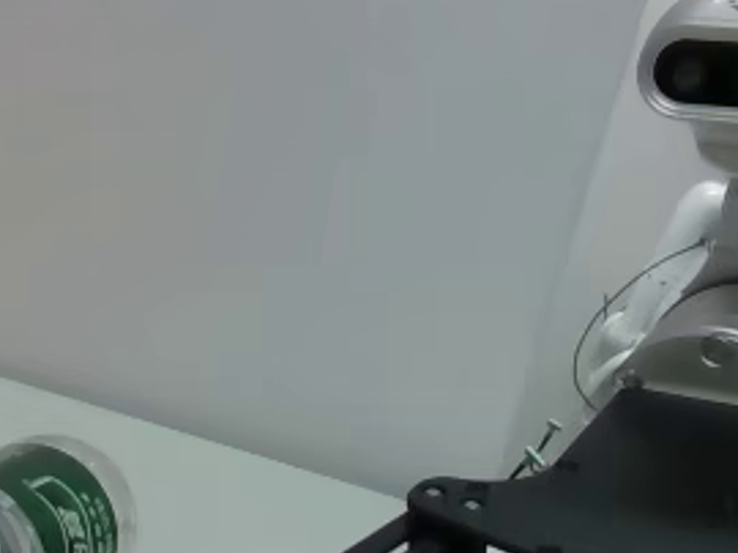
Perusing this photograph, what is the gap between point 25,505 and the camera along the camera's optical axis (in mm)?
488

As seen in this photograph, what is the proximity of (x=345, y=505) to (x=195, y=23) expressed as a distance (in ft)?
0.799

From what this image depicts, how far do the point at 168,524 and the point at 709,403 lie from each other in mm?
310

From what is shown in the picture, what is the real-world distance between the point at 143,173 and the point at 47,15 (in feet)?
0.296

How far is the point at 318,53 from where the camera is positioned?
0.811 metres

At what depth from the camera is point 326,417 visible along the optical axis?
0.836 meters

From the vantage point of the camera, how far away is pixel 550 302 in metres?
0.821

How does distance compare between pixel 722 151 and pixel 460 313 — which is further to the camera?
pixel 460 313

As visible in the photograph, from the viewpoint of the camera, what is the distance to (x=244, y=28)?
0.812 metres

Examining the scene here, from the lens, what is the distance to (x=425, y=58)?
0.808 metres

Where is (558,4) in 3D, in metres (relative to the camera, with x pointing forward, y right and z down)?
(0.800, 0.086, -0.124)

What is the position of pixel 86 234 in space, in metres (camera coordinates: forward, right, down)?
(0.834, -0.142, -0.022)

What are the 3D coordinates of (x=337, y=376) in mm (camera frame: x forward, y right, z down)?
(833, -15, 50)

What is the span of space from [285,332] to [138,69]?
0.487 feet

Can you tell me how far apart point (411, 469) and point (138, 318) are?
6.18 inches

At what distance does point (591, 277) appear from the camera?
2.538m

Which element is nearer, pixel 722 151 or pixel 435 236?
pixel 722 151

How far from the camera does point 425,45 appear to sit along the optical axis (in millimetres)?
807

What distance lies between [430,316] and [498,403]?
55mm

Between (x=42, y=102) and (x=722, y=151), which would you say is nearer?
(x=722, y=151)

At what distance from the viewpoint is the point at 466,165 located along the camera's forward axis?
81.4 cm
